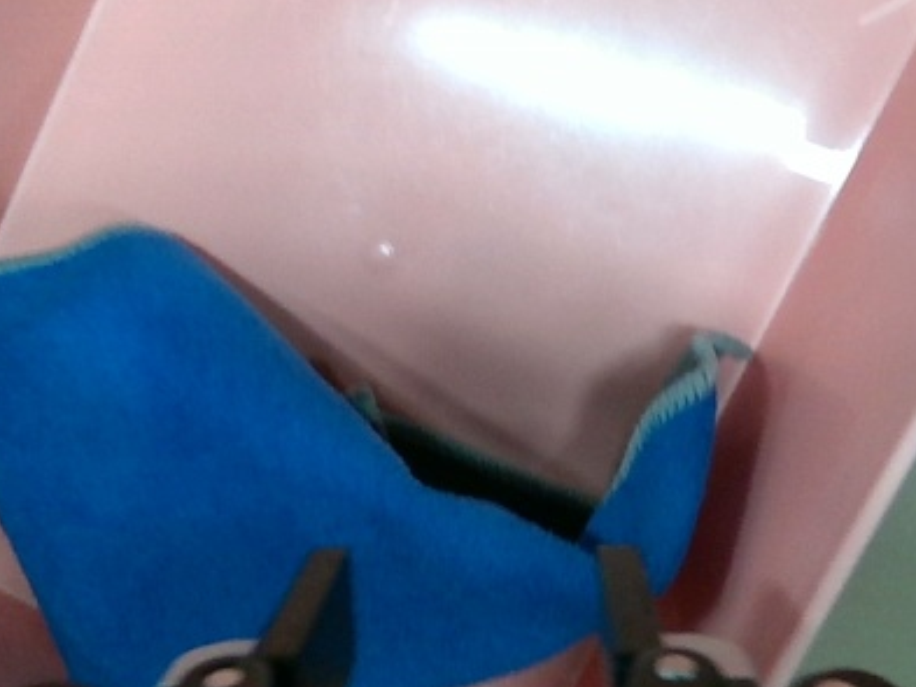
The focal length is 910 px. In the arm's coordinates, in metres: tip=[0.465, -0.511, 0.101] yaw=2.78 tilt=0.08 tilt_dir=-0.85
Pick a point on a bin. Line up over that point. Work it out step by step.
Bin: pixel (553, 71)
Spot straight below the gripper: (494, 518)
Offset right in the picture ≈ 0.012 m
Offset up in the picture ≈ 0.105 m
Picture right, in the arm's axes = (cos(yaw), sin(yaw)) = (cos(2.78), sin(2.78)) = (-0.935, 0.354)
Picture up, in the arm's axes = (-sin(yaw), cos(yaw)) = (-0.354, -0.935)
Move = offset right × picture right + offset up × picture up = 0.012 × (-0.935, 0.354) + 0.105 × (-0.354, -0.935) = (-0.048, -0.094) m
New position = tip + move = (0.465, -0.511) + (-0.048, -0.094) = (0.417, -0.605) m
Length of the move = √((-0.048)² + (-0.094)²) = 0.106 m
Lined up already (within 0.02 m)? 0.106 ≥ 0.02, so no
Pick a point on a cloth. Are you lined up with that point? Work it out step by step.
Cloth: pixel (227, 490)
Spot straight below the gripper: (494, 518)
Offset right in the picture ≈ -0.066 m
Offset up in the picture ≈ 0.001 m
Picture right, in the arm's axes = (cos(yaw), sin(yaw)) = (cos(2.78), sin(2.78)) = (-0.935, 0.354)
Picture up, in the arm's axes = (-sin(yaw), cos(yaw)) = (-0.354, -0.935)
Move = offset right × picture right + offset up × picture up = -0.066 × (-0.935, 0.354) + 0.001 × (-0.354, -0.935) = (0.061, -0.024) m
New position = tip + move = (0.465, -0.511) + (0.061, -0.024) = (0.526, -0.535) m
Length of the move = √(0.061² + (-0.024)²) = 0.066 m
Lined up (within 0.02 m)? 0.066 ≥ 0.02, so no
